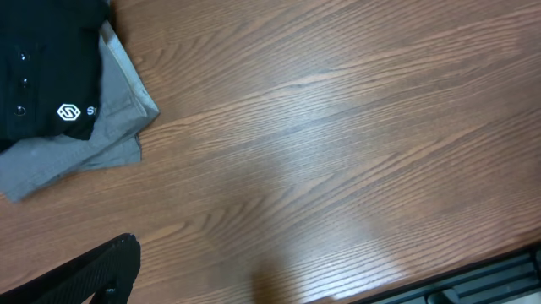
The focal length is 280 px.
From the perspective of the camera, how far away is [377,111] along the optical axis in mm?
446

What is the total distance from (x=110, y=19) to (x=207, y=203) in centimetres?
35.0

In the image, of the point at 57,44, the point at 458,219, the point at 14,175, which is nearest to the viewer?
the point at 57,44

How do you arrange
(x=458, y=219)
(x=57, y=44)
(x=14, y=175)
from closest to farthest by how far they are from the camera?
1. (x=57, y=44)
2. (x=14, y=175)
3. (x=458, y=219)

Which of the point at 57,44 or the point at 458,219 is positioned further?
the point at 458,219

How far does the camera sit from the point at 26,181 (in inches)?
15.36

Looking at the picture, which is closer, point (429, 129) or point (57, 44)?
point (57, 44)

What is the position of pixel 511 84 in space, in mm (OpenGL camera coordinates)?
(393, 113, -445)

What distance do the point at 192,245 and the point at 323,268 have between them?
8.44 inches

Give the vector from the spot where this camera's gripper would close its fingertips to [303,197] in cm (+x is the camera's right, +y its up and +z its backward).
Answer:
(5.3, -3.8, -34.8)

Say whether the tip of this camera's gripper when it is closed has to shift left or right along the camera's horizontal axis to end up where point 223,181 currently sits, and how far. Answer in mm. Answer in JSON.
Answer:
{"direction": "left", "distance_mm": 77}

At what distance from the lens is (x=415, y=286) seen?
8.5cm

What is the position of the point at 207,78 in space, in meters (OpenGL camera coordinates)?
(-0.106, 0.122, -0.452)

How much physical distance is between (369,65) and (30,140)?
20.56 inches

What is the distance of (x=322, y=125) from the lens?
1.465 feet

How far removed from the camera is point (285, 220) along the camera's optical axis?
0.443m

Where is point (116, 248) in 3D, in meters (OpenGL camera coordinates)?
(-0.047, -0.029, -0.082)

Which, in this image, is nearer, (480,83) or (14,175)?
(14,175)

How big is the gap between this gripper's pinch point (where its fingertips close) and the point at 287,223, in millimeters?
357

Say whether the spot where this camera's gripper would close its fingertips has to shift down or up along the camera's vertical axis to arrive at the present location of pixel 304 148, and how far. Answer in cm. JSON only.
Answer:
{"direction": "up", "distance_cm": 4.1}

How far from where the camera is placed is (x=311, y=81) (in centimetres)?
44.9

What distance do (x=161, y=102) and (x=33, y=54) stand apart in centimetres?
16.7

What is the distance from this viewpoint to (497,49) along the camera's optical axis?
17.61 inches

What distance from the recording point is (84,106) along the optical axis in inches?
14.18

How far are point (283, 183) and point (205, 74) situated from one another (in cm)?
22.0

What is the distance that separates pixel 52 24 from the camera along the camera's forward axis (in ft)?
1.153

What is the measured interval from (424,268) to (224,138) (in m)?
0.392
